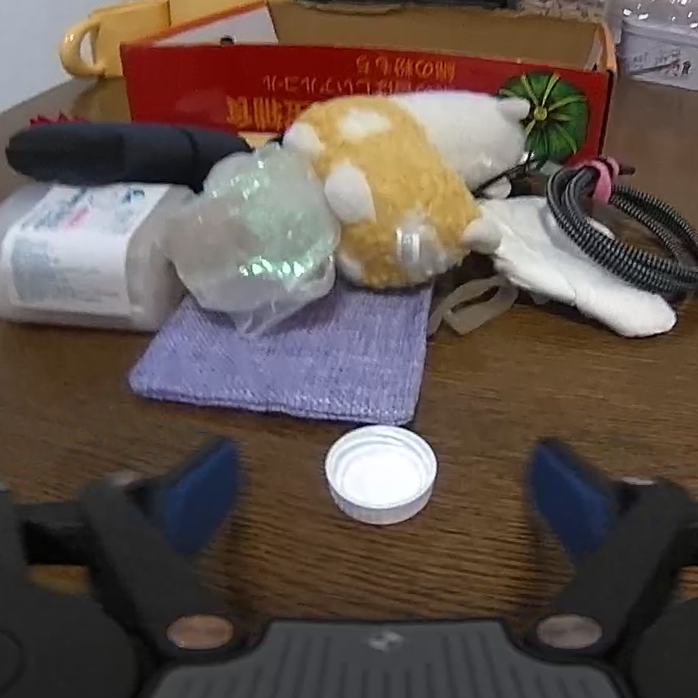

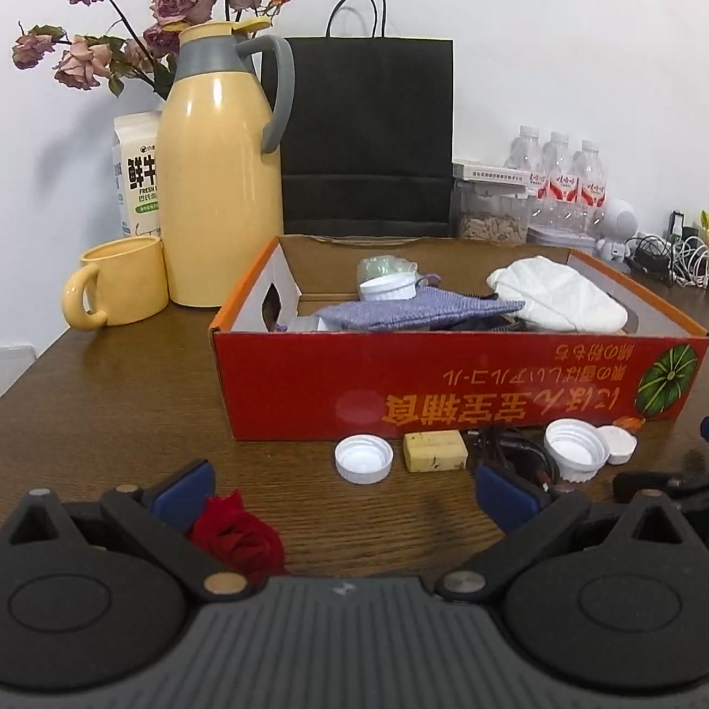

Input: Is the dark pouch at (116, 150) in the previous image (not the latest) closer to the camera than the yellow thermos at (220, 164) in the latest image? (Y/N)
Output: Y
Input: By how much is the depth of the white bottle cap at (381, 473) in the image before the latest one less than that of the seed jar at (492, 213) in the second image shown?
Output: 33.9 centimetres
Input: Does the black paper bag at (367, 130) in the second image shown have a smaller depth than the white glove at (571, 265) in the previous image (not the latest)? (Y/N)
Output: N
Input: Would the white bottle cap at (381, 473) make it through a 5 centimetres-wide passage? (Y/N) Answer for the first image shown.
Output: Y
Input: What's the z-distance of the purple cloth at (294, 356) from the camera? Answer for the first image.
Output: 21.3 centimetres
